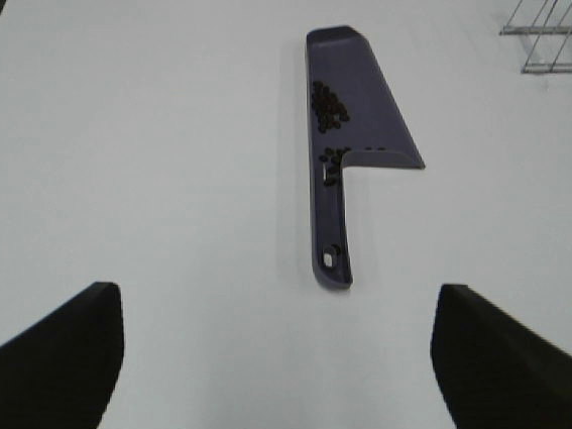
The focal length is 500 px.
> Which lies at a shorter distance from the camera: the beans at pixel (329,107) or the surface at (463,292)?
Closer: the surface at (463,292)
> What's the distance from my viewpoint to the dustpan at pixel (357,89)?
Looks like 46.2cm.
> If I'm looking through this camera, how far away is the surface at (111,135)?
I'd estimate 42.7cm.
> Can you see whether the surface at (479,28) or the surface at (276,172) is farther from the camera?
Probably the surface at (479,28).
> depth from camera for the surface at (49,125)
Somewhere near 42.8cm.
